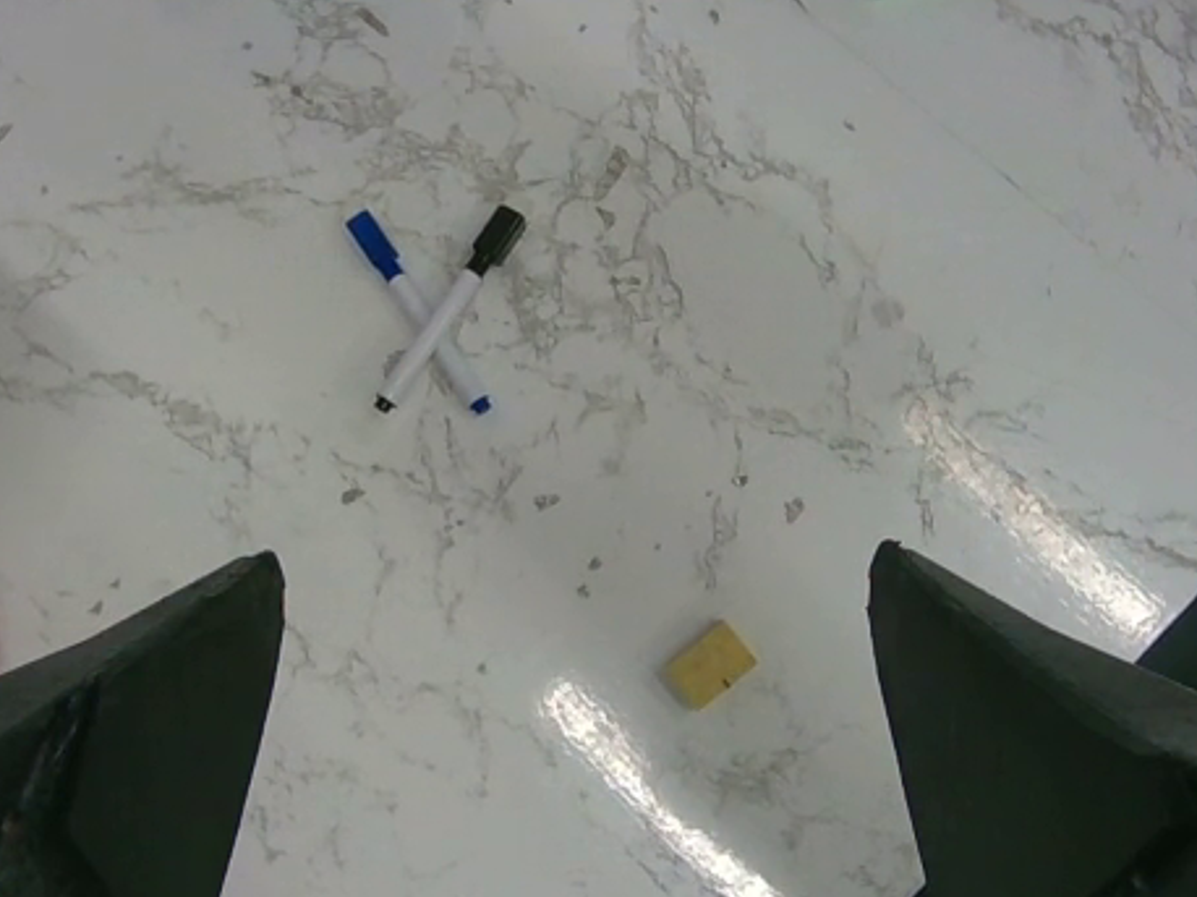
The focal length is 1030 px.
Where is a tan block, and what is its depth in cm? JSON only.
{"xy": [712, 657], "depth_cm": 41.3}
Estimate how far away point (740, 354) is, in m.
0.44
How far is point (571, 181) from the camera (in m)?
0.46
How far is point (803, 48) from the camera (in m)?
0.45
